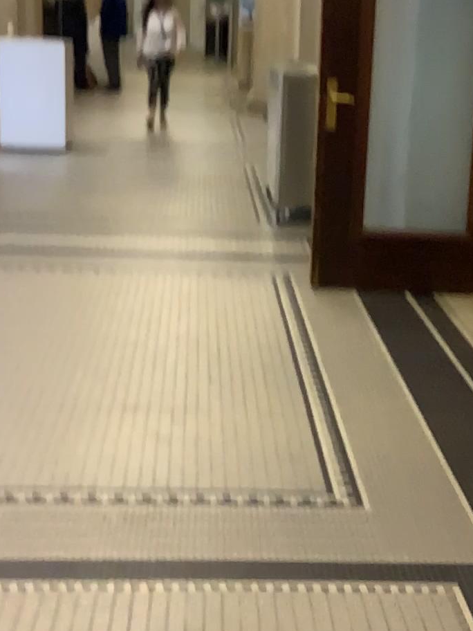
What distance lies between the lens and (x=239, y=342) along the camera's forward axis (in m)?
4.42

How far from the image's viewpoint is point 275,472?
3.46 m

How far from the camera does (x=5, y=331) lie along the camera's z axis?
14.7ft

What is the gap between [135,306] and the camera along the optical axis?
4747mm

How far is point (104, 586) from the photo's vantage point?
2.84 m

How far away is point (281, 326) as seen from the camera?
4.59m

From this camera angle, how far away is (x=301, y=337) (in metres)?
4.50

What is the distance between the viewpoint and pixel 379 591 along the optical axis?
9.33 feet
